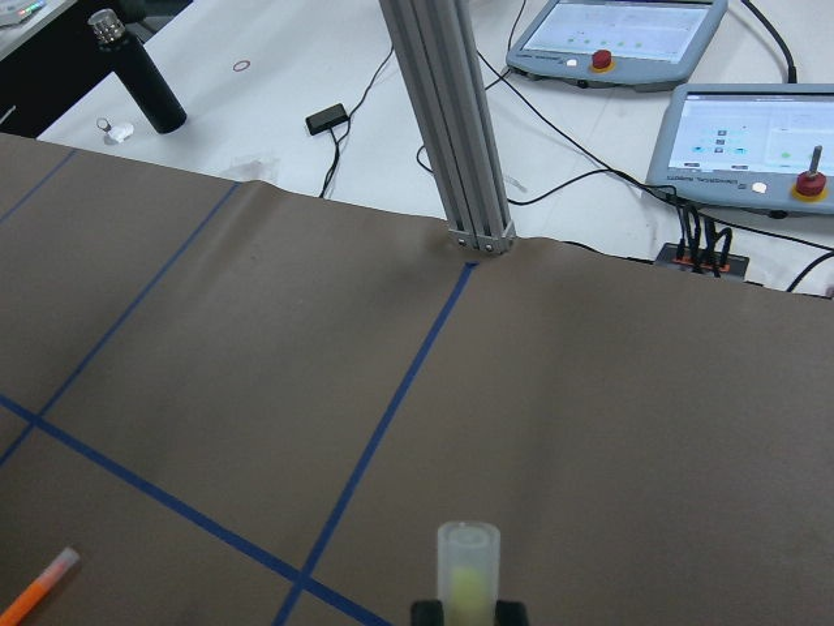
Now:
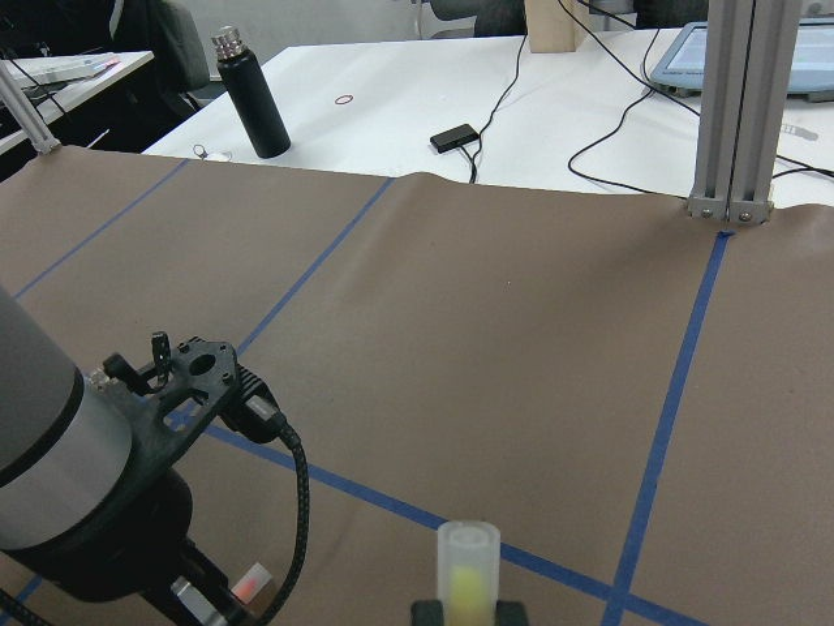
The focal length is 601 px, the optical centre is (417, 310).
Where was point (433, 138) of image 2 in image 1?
[308, 119]
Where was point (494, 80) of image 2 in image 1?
[377, 49]
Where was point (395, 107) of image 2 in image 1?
[284, 78]
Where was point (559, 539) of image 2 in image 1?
[274, 532]
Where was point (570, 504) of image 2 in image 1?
[288, 505]
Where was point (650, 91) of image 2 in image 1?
[508, 71]
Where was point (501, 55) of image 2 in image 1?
hidden
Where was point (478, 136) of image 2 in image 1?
[348, 117]
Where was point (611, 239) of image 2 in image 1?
[388, 262]
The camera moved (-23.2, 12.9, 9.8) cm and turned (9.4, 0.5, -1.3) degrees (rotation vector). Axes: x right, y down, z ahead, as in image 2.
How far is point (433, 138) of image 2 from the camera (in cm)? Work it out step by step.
Match in image 1: (308, 119)
Lens distortion: small
Corrected for the turn = (308, 119) rotated by (-9.4, -0.5, 1.3) degrees = (310, 220)
Disparity in x = 310 - 433 = -123 px
Pixels from centre = 310 - 417 = -107 px
Depth = (focal length · move right - pixels from centre · move ahead) / disparity = (601 · (-23.2) - (-107) · 9.8) / (-123) = (-13943.2 - (-1048.6)) / (-123) = -12894.6 / (-123) = 104.8 cm
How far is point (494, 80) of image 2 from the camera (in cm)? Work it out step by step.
Match in image 1: (377, 49)
Lens distortion: small
Corrected for the turn = (377, 49) rotated by (-9.4, -0.5, 1.3) degrees = (379, 158)
Disparity in x = 379 - 494 = -115 px
Pixels from centre = 379 - 417 = -38 px
Depth = (focal length · move right - pixels from centre · move ahead) / disparity = (601 · (-23.2) - (-38) · 9.8) / (-115) = (-13943.2 - (-372.4)) / (-115) = -13570.8 / (-115) = 118.0 cm
